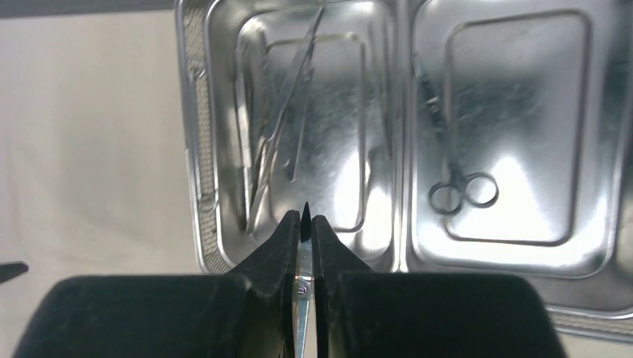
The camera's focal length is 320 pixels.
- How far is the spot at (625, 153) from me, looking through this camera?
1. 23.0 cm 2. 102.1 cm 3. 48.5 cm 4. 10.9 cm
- 1
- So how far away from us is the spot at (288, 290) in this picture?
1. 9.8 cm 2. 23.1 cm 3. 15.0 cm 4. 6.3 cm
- 4
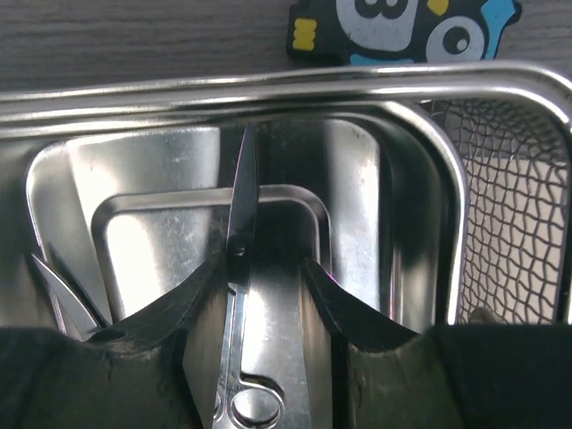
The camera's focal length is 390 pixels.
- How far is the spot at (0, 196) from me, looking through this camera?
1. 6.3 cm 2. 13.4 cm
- 2
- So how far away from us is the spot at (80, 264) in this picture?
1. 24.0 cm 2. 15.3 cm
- 2
